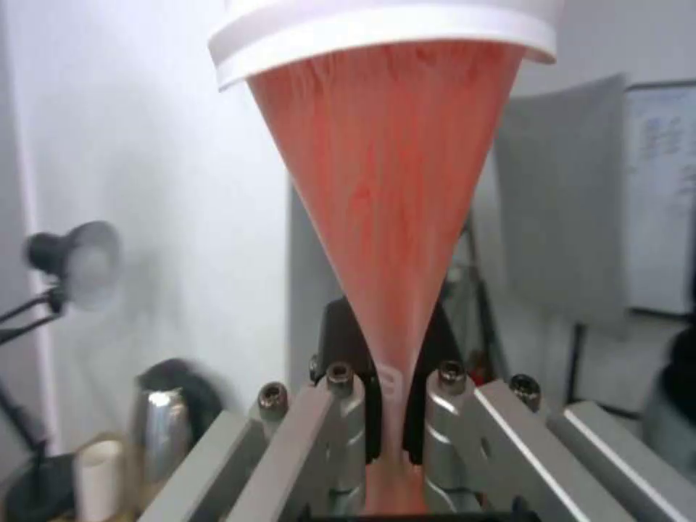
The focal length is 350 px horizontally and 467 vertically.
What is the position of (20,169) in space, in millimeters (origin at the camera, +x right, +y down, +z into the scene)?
(-874, -187, 922)

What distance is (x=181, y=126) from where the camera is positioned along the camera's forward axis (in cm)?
68.5

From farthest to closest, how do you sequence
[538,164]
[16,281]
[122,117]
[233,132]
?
[538,164]
[16,281]
[122,117]
[233,132]

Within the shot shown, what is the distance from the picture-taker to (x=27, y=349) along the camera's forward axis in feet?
3.279

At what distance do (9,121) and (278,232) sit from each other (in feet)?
2.767

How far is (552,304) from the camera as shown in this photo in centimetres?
139.3

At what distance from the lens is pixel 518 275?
4.890 ft

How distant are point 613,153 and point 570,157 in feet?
0.398

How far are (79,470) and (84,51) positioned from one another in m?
0.661

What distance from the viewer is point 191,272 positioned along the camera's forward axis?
0.723 metres

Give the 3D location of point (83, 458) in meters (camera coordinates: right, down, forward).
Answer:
(-0.520, 0.286, 0.677)

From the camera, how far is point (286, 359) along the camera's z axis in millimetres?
714

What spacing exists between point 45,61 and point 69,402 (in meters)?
0.662

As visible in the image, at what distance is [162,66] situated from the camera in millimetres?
686

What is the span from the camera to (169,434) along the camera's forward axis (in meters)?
0.670

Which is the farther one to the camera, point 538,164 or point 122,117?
point 538,164

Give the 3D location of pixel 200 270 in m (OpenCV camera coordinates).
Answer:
(-0.303, 0.011, 0.710)

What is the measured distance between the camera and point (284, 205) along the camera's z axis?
643 millimetres

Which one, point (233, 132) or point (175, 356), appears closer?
point (233, 132)

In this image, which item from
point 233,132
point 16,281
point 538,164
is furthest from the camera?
point 538,164

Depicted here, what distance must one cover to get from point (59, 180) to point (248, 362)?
0.624 metres

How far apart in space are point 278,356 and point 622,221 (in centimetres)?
105.6

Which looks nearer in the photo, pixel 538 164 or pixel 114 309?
pixel 114 309
